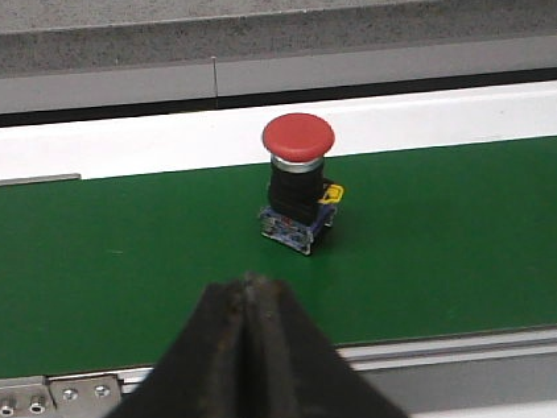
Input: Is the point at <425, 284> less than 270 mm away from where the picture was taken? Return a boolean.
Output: False
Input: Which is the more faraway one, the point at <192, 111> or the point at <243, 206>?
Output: The point at <192, 111>.
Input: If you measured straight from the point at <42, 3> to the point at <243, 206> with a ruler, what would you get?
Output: About 298 mm.
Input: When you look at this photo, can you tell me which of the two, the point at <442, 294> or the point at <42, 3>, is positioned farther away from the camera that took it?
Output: The point at <42, 3>.
